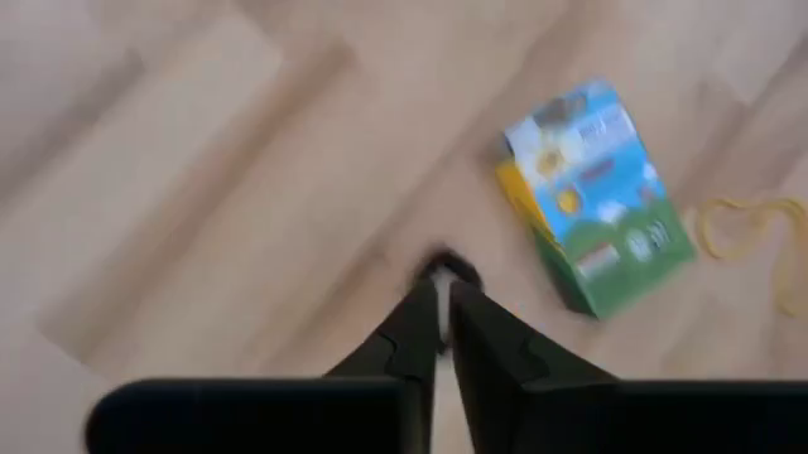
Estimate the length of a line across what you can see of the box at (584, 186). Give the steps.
True span ≈ 11.0 cm
Edge pixels: (542, 107), (642, 291)
Span in the image = √((642 - 542)² + (291 - 107)²) = 209 px
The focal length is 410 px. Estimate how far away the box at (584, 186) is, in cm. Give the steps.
Distance from the camera = focal length · true span / span in the image = 410 · 11.0 / 209 = 21.6 cm
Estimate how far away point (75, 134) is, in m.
0.189
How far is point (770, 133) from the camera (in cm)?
26.9
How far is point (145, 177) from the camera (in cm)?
19.4
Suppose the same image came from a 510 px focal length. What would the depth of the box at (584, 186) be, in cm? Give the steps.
Distance from the camera = focal length · true span / span in the image = 510 · 11.0 / 209 = 26.8 cm
